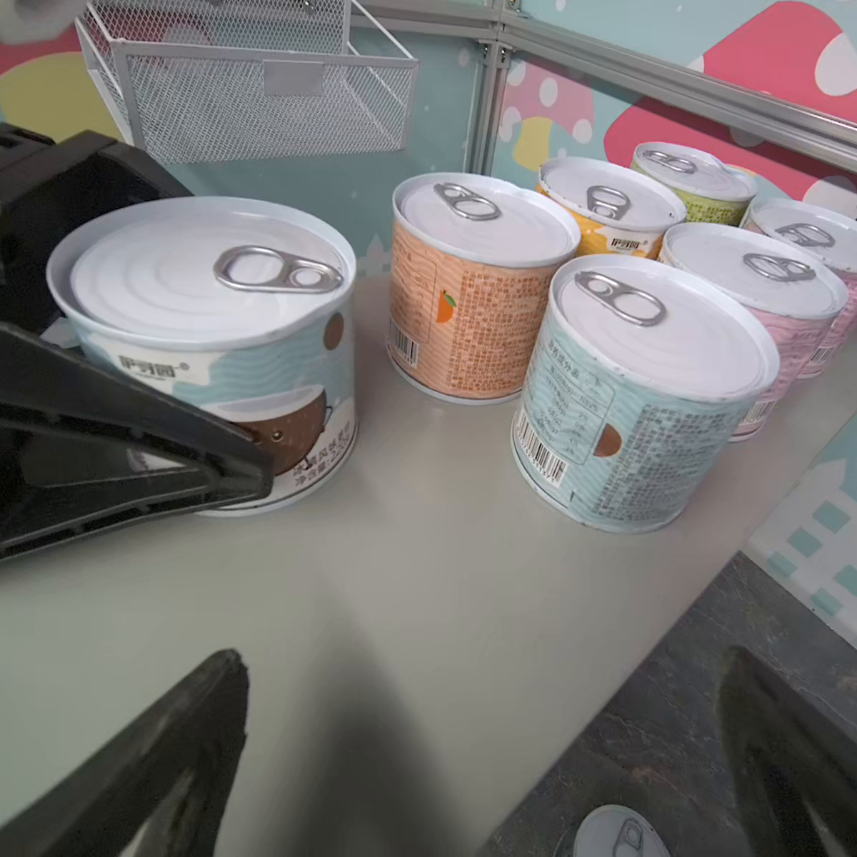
- Which way, up or down in the wrist camera picture, should the jaws move so they point straight at the silver pull-tab lid located at (x=603, y=287)?
- Up.
- how far do I still have to push forward to be even with the silver pull-tab lid located at (x=603, y=287)
Round it.
- 4 inches.
- Would the gripper have to move left or right to meet the silver pull-tab lid located at (x=603, y=287)?
- Right.
- For alignment with the can lid located at (x=770, y=275), what lateral step should the arm take? Round it.
- Right: 5 inches.
- Determine the axial distance between the fingertips and the can lid located at (x=770, y=275). Round it.
- 5 inches.
